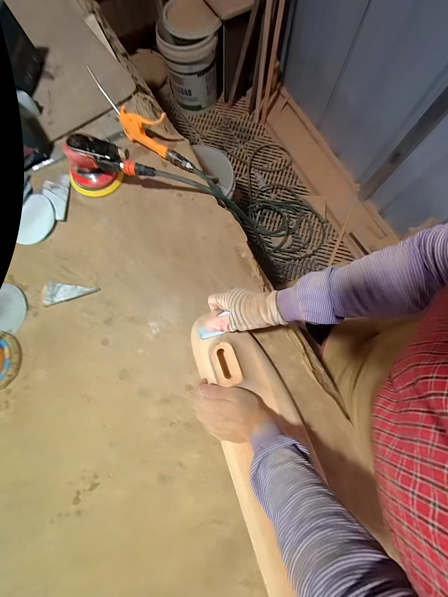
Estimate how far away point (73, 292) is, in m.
0.47
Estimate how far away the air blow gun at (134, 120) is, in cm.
52.1
